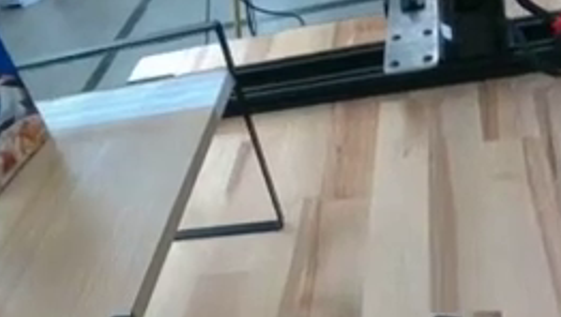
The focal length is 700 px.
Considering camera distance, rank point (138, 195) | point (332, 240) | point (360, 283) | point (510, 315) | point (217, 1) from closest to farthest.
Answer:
point (138, 195) < point (510, 315) < point (360, 283) < point (332, 240) < point (217, 1)

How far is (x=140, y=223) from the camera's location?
1.165 ft

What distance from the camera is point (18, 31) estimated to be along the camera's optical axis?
3.741m

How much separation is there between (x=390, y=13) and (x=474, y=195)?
293mm

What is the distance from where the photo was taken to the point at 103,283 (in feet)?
1.060

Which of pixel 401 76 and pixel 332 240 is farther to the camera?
pixel 401 76

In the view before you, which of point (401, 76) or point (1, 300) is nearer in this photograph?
point (1, 300)

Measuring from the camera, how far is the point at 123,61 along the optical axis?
3.051 meters

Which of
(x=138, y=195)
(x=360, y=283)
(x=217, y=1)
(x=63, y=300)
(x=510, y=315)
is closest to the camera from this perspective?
(x=63, y=300)

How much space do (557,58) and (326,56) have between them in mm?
217

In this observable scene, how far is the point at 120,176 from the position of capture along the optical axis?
1.307ft

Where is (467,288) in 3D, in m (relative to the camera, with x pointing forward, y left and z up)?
(0.458, -0.121, -0.085)

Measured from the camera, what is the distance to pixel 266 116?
70.1 centimetres

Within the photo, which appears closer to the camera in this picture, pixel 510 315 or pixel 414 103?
pixel 510 315

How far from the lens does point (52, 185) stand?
16.14 inches

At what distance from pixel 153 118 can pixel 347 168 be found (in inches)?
8.21

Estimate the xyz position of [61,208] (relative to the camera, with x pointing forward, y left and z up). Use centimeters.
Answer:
(38.7, 12.6, -2.9)

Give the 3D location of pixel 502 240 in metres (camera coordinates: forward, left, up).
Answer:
(0.486, -0.151, -0.057)

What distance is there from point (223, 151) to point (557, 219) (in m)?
0.307

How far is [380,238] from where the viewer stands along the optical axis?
0.517 metres

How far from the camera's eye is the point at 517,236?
19.14 inches

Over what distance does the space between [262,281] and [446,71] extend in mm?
278

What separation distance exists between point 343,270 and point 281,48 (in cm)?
38.0
